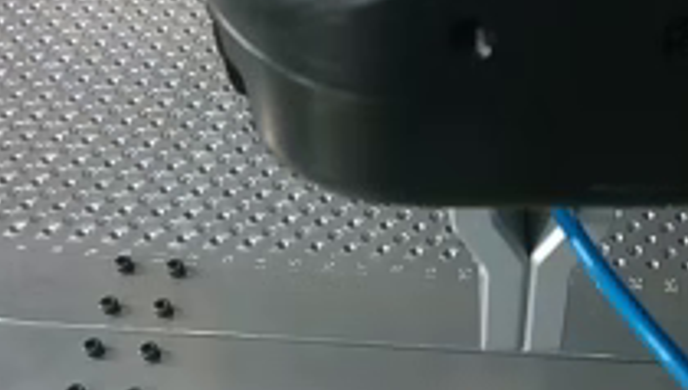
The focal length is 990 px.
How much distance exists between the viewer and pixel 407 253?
586 millimetres

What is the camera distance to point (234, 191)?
632 millimetres

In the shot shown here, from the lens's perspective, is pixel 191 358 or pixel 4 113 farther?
pixel 4 113

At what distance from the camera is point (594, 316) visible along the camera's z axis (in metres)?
0.54

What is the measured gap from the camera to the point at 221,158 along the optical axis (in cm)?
65.4

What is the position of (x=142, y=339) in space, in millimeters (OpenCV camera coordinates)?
(-110, 79, 553)

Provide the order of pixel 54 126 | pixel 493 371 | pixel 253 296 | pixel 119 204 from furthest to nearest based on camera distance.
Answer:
pixel 54 126 > pixel 119 204 > pixel 253 296 > pixel 493 371

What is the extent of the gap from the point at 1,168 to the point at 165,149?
10.1 centimetres

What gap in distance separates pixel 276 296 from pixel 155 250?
82 millimetres

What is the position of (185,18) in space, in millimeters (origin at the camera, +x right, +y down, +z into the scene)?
(-115, -128, 764)

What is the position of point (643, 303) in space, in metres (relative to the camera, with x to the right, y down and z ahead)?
(0.170, 0.061, 0.550)

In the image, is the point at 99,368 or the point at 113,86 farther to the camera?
the point at 113,86

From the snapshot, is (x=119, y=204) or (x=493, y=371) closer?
(x=493, y=371)

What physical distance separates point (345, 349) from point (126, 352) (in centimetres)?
11.8

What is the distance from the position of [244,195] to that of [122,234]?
2.98 inches

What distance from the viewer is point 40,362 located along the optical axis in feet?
1.79

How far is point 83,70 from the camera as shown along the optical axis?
0.73m

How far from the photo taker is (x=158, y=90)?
706 millimetres

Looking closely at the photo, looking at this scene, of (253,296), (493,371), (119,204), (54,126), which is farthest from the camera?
(54,126)

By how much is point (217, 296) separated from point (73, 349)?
0.267 feet

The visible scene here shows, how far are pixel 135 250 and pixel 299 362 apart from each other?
5.12 inches

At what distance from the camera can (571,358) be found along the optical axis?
525mm

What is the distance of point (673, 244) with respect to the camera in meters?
0.58
